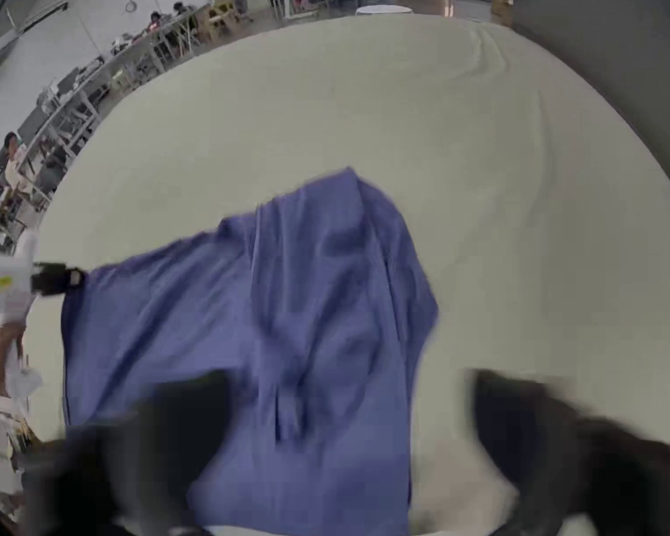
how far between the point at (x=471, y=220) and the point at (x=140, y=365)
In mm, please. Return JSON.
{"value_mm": 423}
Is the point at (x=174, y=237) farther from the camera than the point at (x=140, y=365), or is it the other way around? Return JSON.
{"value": "point at (x=174, y=237)"}
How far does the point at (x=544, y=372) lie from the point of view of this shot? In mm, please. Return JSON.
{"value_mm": 166}
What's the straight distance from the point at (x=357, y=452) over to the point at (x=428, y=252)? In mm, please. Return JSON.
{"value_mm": 194}
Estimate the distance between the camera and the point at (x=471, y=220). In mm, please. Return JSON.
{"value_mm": 237}
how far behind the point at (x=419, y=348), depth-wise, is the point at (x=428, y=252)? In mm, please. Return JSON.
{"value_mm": 32}
